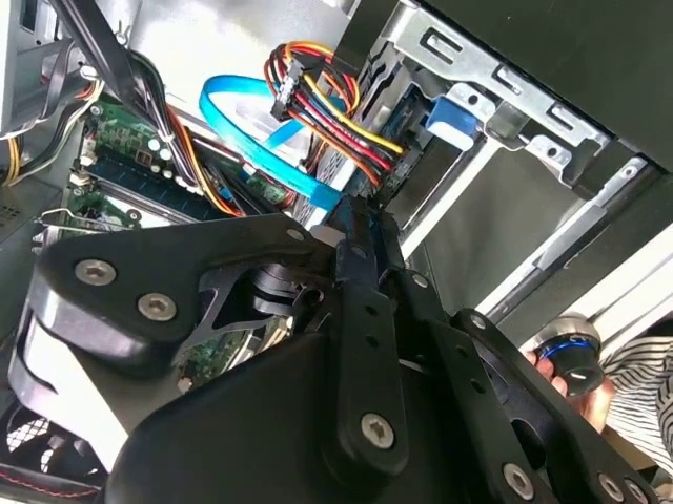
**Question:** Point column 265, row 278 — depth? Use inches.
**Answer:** 4.1 in.

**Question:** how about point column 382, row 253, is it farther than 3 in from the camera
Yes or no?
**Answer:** Yes.

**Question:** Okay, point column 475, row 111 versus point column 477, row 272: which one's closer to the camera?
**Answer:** Point column 475, row 111 is nearer.

